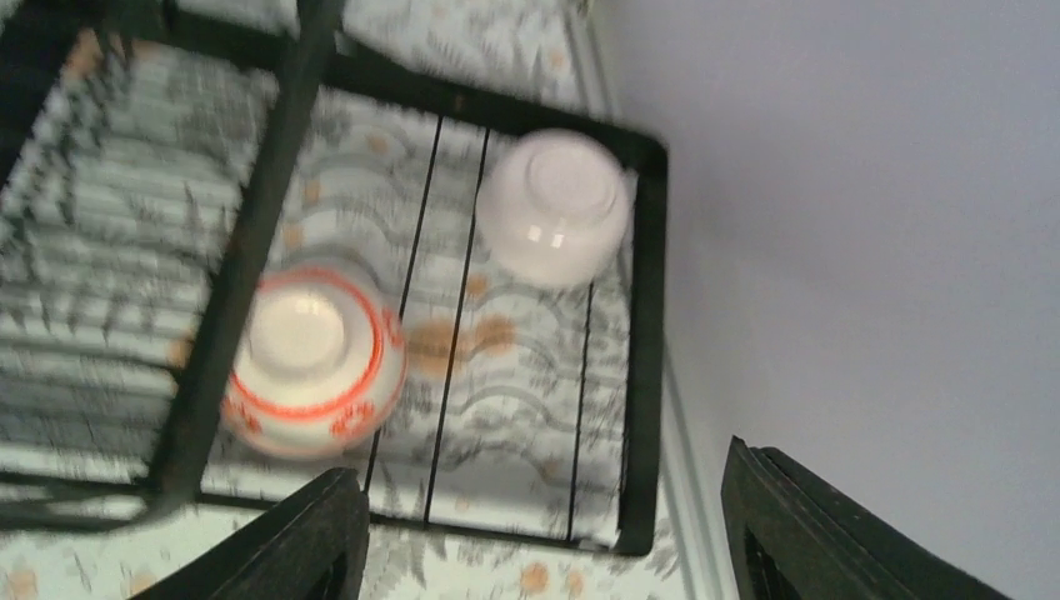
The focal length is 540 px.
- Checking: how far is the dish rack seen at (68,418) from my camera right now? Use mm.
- ~307 millimetres
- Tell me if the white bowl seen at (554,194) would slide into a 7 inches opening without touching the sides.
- yes
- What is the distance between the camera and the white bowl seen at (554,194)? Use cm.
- ~34 centimetres
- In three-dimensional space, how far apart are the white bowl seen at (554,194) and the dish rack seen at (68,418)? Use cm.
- ~32 centimetres
